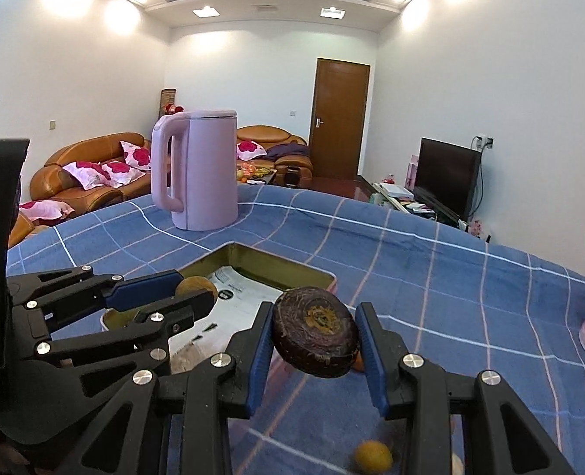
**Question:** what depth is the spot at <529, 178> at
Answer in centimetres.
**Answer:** Roughly 92.9 centimetres.

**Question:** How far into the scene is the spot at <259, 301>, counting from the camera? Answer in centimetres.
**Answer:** Roughly 30.0 centimetres.

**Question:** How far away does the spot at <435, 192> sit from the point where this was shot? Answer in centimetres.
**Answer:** Roughly 169.9 centimetres.

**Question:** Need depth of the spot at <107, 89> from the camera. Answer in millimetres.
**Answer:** Roughly 2444 millimetres.

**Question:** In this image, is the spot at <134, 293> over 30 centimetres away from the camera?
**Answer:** Nope.

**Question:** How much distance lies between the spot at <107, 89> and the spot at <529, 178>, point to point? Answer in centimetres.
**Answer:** Roughly 424.6 centimetres.

